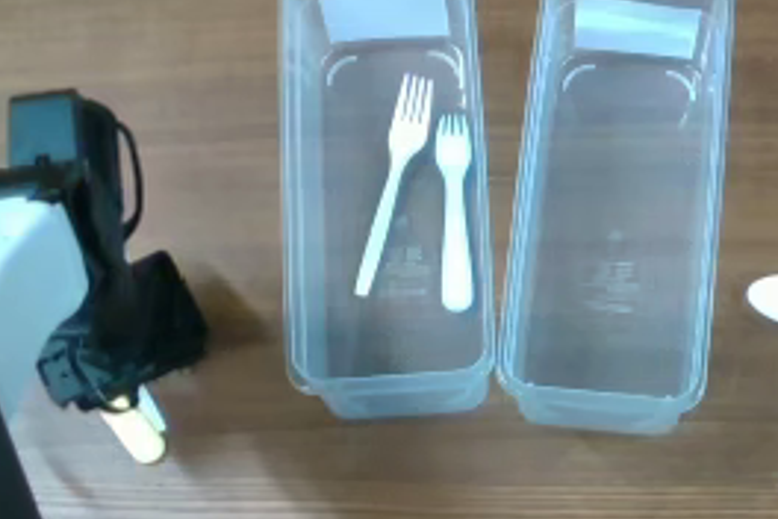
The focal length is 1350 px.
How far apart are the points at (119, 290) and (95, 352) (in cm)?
6.1
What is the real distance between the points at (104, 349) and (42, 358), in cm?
6.2
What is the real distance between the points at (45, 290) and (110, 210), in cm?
10.0
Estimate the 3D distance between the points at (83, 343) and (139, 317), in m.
0.036
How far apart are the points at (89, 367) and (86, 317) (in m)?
0.095
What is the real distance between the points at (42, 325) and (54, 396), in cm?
22.1
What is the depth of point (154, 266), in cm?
84.4
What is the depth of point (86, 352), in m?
0.789
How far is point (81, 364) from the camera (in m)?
0.823
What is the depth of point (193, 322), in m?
0.835
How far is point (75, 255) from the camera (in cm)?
64.6
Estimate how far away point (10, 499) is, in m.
0.487
